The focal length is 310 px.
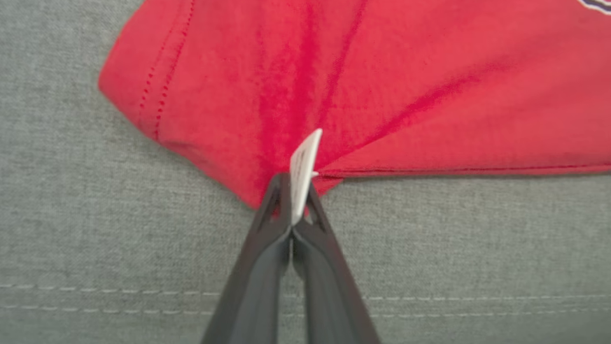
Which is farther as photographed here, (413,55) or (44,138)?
(413,55)

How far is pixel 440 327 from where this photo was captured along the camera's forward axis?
135mm

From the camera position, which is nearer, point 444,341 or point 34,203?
point 34,203

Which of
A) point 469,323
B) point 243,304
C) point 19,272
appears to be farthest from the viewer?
point 469,323

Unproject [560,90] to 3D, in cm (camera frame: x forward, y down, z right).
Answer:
(14.7, -3.7, 11.7)

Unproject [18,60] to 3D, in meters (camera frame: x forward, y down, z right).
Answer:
(0.105, -0.043, -0.109)

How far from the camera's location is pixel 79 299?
10.9 cm

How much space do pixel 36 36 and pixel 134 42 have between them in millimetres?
41

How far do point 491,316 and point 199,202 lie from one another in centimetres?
13.0

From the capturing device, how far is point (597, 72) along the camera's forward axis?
153 mm

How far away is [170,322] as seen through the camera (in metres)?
0.116

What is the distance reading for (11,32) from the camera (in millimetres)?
104

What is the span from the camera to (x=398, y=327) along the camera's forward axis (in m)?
0.131

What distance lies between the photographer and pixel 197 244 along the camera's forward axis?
11.8 centimetres

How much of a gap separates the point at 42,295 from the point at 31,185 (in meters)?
0.042

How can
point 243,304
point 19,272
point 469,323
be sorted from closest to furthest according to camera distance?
point 243,304, point 19,272, point 469,323

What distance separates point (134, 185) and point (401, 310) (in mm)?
118

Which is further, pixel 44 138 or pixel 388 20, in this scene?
pixel 388 20

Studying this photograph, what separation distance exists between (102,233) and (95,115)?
4.5 centimetres

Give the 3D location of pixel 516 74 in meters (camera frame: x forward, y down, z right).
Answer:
(0.145, -0.044, 0.096)

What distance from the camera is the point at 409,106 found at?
5.01 inches

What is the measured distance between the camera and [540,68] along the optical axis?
14.7 centimetres

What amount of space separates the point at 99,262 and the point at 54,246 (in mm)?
18
